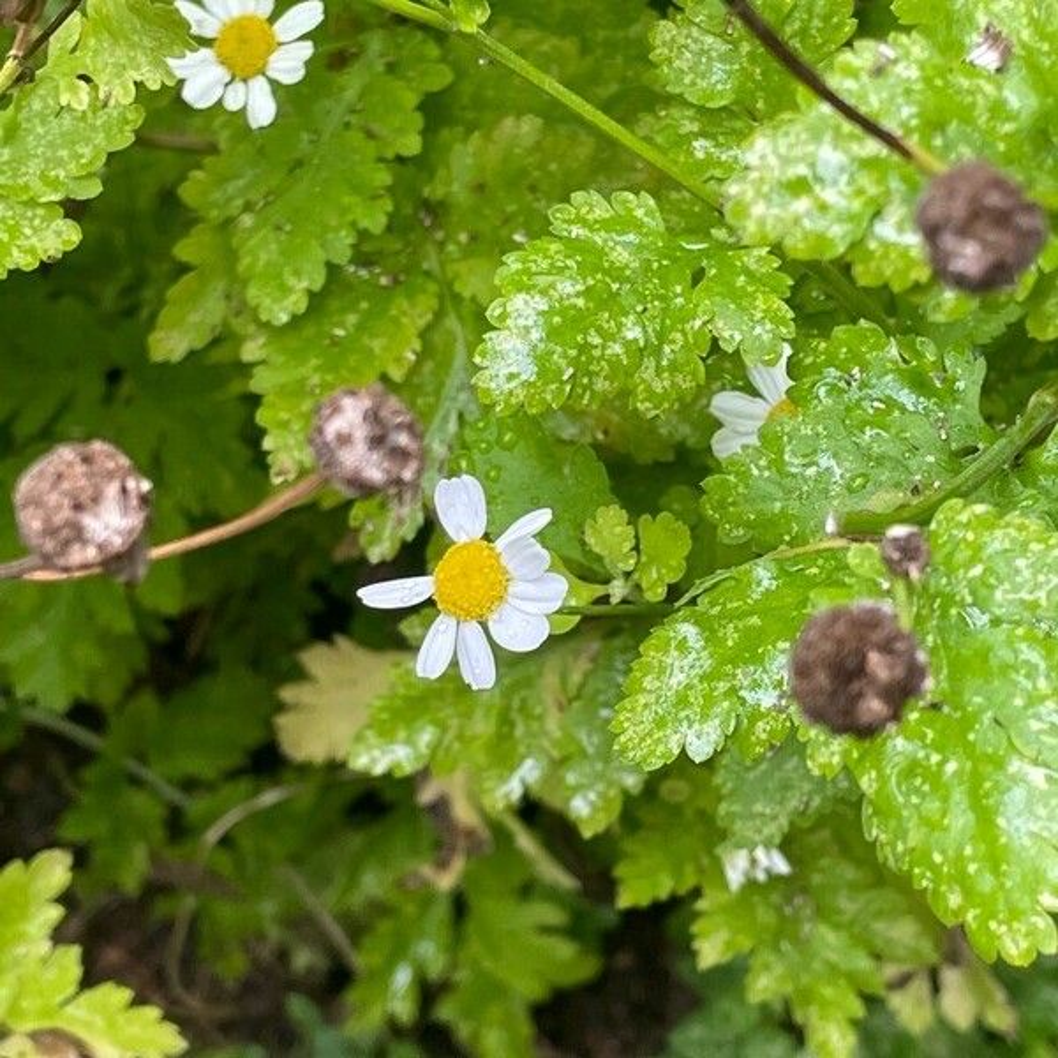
the green leaf at pixel column 621, row 312 z distance from camera:
18 cm.
the thin brown stem at pixel column 184, row 542 z distance from camera:
17 cm.
the fuzzy seed pod at pixel column 856, row 669 z distance from camera:
14 cm.
the small yellow disc floret at pixel column 471, row 581 z distance from camera:
18 cm.
the point at column 159, row 178 z distance from camera:
24 cm.
the point at column 57, row 304 z distance from camera:
24 cm.
foreground pick, the point at column 764, row 351 vs the point at column 216, row 304:
The point at column 764, row 351.
